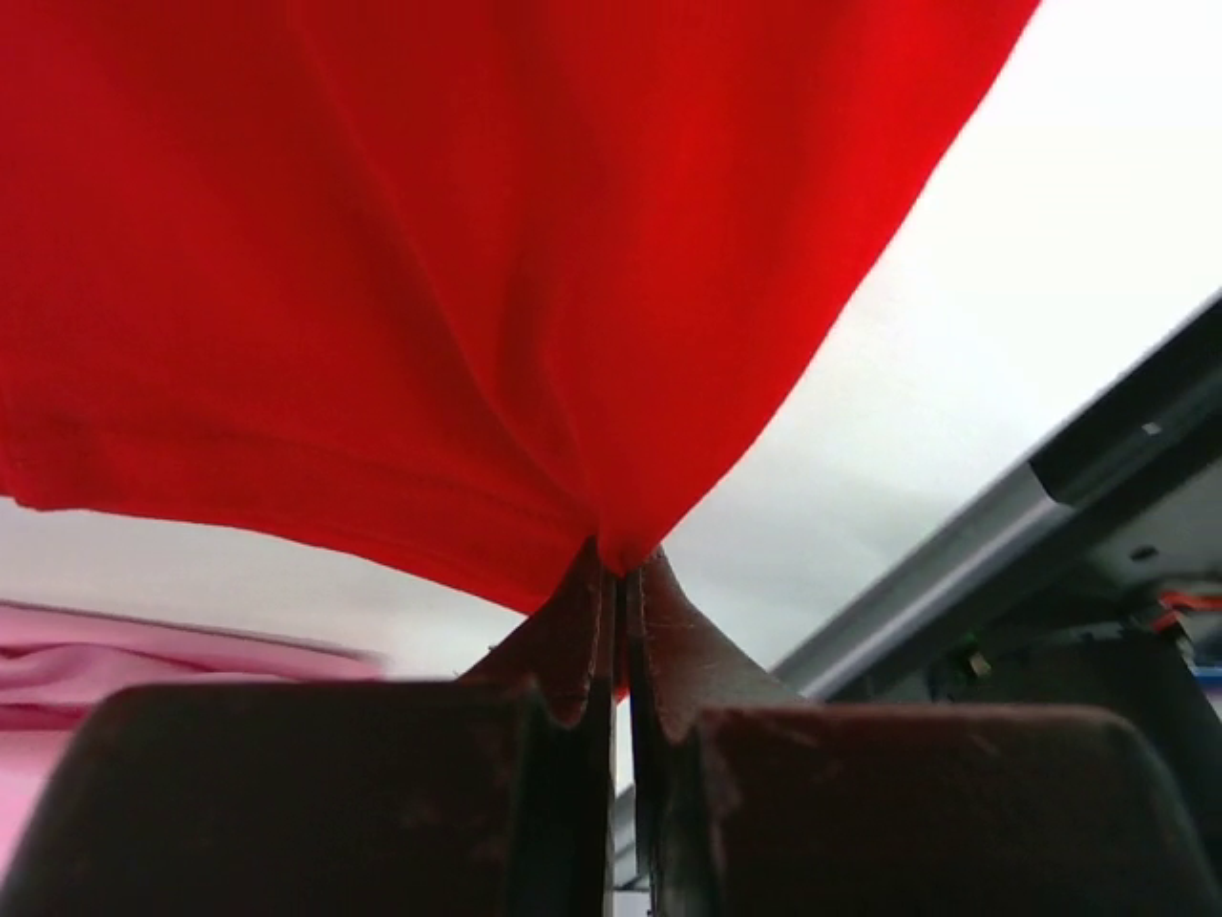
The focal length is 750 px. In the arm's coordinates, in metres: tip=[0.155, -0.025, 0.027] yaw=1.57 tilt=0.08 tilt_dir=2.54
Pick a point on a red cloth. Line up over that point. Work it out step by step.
Red cloth: at (426, 287)
Going straight down, the gripper lands at: (622, 477)
Error right in the picture ≈ -0.033 m
Error up in the picture ≈ 0.050 m
Picture right, in the arm's axes = (cos(yaw), sin(yaw)) = (cos(1.57), sin(1.57)) = (0.001, 1.000)
Picture up, in the arm's axes = (-sin(yaw), cos(yaw)) = (-1.000, 0.001)
Move = error right * picture right + error up * picture up = -0.033 * (0.001, 1.000) + 0.050 * (-1.000, 0.001) = (-0.050, -0.033) m
Target = tip + move = (0.155, -0.025) + (-0.050, -0.033) = (0.105, -0.058) m
Distance to move = sqrt((-0.050)^2 + (-0.033)^2) = 0.060 m
Already lined up (within 0.02 m)? 0.060 >= 0.02, so no
